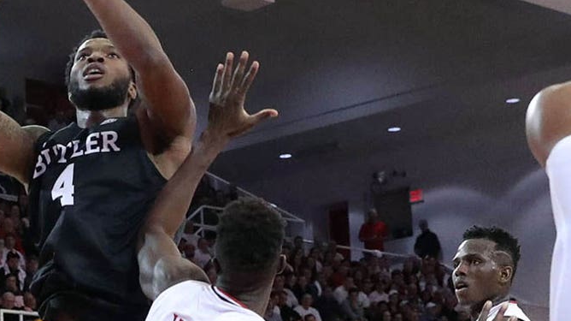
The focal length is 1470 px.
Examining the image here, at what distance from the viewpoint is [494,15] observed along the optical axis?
21189 mm

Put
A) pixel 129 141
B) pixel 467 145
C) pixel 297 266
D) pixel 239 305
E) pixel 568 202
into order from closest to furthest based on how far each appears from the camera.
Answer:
pixel 568 202, pixel 239 305, pixel 129 141, pixel 297 266, pixel 467 145

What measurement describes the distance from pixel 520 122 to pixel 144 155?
21203 millimetres

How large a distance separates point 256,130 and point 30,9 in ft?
18.3

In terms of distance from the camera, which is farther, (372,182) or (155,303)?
(372,182)

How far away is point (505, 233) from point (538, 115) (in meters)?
3.34

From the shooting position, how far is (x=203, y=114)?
2596 cm

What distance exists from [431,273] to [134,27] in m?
20.4

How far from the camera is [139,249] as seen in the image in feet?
15.5

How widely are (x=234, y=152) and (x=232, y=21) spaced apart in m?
5.64

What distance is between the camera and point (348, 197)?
28278 millimetres

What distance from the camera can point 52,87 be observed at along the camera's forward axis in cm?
2487

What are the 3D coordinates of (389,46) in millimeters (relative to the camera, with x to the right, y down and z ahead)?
(1621, -1775, 22877)

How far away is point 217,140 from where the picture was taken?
186 inches

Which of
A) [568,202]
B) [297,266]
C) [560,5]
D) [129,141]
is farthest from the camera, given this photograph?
[297,266]

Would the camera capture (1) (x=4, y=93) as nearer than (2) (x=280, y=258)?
No

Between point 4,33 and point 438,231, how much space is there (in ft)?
30.2

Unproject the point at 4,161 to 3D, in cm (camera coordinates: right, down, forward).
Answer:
(-101, 0, 525)

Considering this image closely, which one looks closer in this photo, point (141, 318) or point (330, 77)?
point (141, 318)

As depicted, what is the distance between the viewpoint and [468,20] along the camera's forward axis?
21548mm

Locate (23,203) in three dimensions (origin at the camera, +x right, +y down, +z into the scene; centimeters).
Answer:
(-365, 59, 2041)

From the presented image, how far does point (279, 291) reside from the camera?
65.1 ft

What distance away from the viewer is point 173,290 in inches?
165
